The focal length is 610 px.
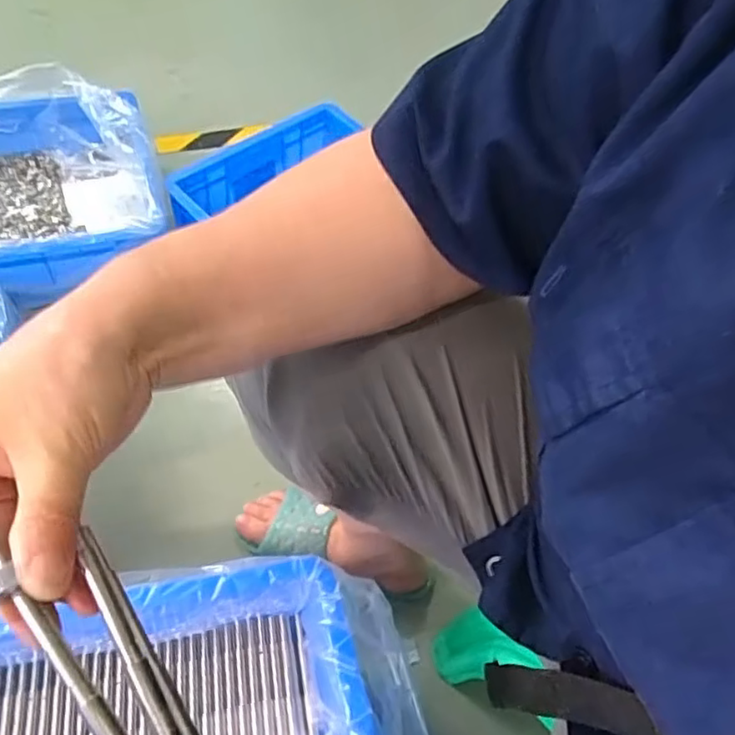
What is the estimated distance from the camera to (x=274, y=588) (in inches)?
17.83

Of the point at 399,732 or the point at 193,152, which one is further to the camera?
the point at 193,152

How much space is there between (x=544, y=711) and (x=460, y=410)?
0.177m

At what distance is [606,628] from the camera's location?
240mm

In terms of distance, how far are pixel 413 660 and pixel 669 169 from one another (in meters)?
0.568

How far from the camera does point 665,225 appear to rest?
0.212 meters

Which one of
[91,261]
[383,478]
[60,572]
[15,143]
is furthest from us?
[15,143]

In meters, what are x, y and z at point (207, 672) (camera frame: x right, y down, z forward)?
(-0.136, 0.257, 0.480)

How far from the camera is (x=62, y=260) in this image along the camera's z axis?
787 millimetres

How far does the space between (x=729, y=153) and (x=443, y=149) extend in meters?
0.123

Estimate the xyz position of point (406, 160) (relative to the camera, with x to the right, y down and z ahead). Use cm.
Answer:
(1.6, -9.2, 29.9)

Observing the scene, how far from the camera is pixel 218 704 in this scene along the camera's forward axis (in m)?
0.470

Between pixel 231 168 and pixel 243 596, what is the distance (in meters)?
0.655

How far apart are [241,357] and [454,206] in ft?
0.375

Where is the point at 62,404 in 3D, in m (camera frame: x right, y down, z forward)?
(-0.106, 0.013, 0.203)

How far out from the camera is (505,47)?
0.906 ft

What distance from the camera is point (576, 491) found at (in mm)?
246

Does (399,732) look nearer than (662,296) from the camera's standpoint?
No

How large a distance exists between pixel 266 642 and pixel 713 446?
41.2 cm

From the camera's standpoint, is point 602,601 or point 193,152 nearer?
point 602,601

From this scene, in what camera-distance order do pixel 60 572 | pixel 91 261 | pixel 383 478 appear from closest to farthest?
pixel 60 572 < pixel 383 478 < pixel 91 261

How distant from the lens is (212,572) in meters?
0.451

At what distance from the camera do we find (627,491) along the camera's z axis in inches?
9.20
